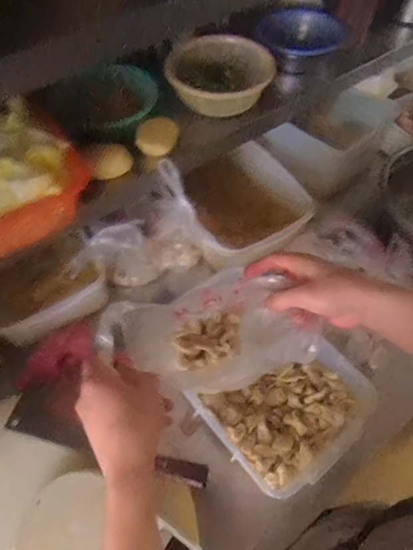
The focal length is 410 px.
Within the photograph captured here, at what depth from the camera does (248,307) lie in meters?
0.470

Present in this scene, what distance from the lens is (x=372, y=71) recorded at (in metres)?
0.871

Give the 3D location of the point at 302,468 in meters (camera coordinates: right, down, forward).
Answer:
(0.134, 0.269, 0.574)

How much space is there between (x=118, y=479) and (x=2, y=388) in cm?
45.4

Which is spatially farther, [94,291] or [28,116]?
[94,291]

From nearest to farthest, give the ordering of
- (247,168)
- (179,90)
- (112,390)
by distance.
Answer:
(112,390) < (179,90) < (247,168)

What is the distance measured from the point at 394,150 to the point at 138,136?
2.061 ft

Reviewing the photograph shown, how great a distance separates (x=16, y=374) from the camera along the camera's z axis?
2.297ft

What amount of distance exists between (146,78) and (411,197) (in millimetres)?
613

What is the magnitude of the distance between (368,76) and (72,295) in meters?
0.756

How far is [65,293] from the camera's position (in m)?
0.720

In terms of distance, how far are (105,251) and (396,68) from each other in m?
0.797

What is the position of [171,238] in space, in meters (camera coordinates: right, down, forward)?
(-0.065, -0.068, 0.761)

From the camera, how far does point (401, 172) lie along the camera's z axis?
0.894m

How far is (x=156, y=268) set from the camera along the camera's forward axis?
2.549 ft

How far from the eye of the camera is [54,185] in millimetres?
485

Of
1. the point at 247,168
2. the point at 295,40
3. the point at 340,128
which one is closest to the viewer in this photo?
the point at 295,40

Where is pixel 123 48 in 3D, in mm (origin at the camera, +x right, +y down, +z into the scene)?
(-138, -377, 688)

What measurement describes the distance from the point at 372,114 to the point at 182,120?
0.432m

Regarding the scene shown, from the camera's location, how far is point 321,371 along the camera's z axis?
0.642 meters

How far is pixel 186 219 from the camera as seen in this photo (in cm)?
71.8

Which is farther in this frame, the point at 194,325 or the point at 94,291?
the point at 94,291

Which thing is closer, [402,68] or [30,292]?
[30,292]
